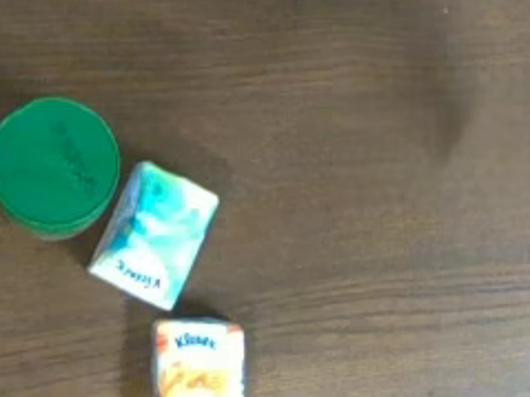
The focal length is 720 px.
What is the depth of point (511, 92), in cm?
52.0
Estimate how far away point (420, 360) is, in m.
0.47
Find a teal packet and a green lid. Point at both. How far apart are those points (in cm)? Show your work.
Teal packet: at (143, 258), depth ≈ 41.5 cm
Green lid: at (54, 160), depth ≈ 36.3 cm
Gap across the image ≈ 6.8 cm
Depth gap = 41.5 - 36.3 = 5.2 cm
Straight-line distance = √(gap across the image² + depth gap²) = √(6.8² + 5.2²) = 8.6 cm
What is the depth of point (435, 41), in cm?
51.3
